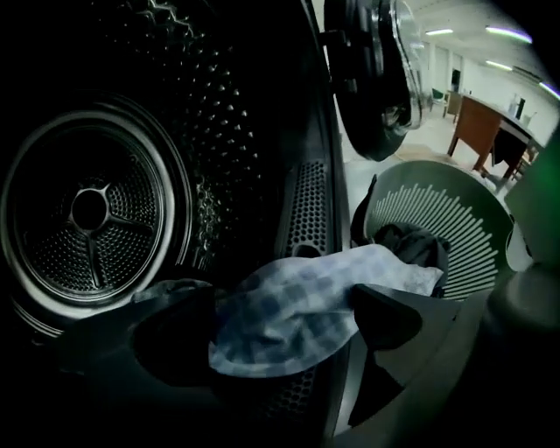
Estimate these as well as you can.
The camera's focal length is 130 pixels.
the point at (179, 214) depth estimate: 34.2 cm.
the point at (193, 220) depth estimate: 37.9 cm.
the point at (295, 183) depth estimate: 15.7 cm.
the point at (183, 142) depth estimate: 29.3 cm.
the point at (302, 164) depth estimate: 16.5 cm.
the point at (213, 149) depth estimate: 29.0 cm.
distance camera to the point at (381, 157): 25.8 cm.
